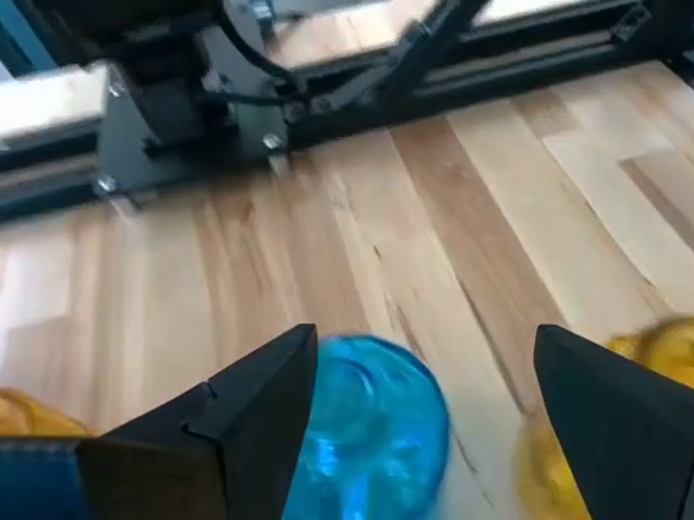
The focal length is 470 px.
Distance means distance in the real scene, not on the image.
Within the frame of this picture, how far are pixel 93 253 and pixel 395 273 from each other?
7.62 inches

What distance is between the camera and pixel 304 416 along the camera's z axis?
95 mm

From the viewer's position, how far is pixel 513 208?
28.2 cm

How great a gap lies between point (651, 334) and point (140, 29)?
11.11 inches

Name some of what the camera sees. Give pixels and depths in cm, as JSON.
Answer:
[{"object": "small teal vase", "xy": [375, 425], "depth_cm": 12.5}]

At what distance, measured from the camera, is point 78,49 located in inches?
10.19

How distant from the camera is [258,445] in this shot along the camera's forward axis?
71 mm

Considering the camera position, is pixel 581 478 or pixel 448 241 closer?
pixel 581 478

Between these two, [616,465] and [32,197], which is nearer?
[616,465]

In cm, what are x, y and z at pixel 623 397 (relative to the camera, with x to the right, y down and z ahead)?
(4.4, 2.2, 7.0)

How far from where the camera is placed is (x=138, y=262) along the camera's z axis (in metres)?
0.301

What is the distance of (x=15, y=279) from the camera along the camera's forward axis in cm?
30.7

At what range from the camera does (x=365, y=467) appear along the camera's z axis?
0.123 meters

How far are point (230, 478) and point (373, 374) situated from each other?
7.1 cm

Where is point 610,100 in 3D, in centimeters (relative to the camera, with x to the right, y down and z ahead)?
(19.5, -11.8, 32.7)

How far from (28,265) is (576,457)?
1.104ft

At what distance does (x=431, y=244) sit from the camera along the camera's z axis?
0.276 meters

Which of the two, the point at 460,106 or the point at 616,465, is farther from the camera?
the point at 460,106
